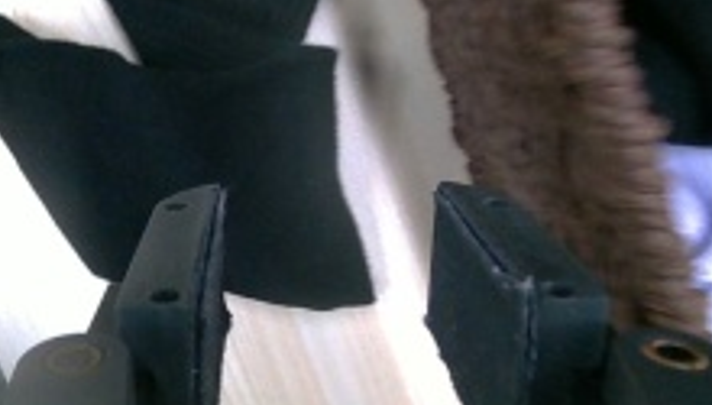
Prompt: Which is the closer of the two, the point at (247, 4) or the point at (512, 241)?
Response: The point at (512, 241).

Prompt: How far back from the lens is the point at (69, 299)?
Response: About 239 millimetres.

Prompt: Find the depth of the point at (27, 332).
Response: About 241 millimetres.

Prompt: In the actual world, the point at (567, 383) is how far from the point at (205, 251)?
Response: About 43 millimetres.

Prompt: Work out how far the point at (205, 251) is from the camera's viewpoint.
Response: About 84 millimetres.

